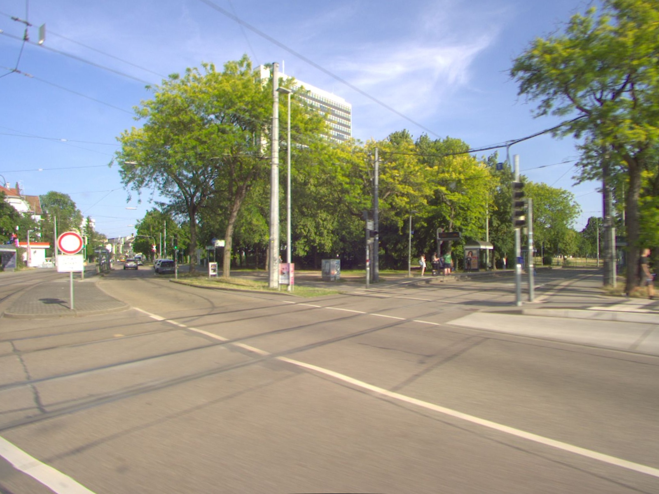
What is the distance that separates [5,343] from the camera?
7.35 metres

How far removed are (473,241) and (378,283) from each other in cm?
2303

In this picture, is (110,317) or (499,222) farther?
(499,222)

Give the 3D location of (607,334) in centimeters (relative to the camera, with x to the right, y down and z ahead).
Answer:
(557, 168, 800)

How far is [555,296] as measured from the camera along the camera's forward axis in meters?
15.9

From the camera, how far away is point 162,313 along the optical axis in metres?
11.7

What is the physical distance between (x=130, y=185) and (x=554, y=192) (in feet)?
197

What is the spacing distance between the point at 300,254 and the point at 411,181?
19.0 m

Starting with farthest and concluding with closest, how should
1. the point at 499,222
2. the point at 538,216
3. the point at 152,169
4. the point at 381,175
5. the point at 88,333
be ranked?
the point at 538,216
the point at 499,222
the point at 152,169
the point at 381,175
the point at 88,333

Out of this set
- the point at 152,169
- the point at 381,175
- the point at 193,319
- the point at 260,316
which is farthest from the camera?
the point at 152,169

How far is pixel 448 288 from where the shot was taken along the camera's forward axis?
21.9 meters

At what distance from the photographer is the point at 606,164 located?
15.4 meters

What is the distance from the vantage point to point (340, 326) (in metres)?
9.12

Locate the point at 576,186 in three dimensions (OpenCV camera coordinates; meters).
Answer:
(14.90, -3.48, 24.22)

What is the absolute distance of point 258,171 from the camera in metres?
28.1

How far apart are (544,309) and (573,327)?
218 centimetres

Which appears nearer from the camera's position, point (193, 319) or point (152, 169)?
point (193, 319)

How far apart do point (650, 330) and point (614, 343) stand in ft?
5.56

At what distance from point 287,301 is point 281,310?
9.01 ft

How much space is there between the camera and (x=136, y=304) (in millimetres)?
13931

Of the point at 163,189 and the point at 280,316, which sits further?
the point at 163,189

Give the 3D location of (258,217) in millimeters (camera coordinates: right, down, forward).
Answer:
(-4590, -1812, 26212)

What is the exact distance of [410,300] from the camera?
15.2 metres
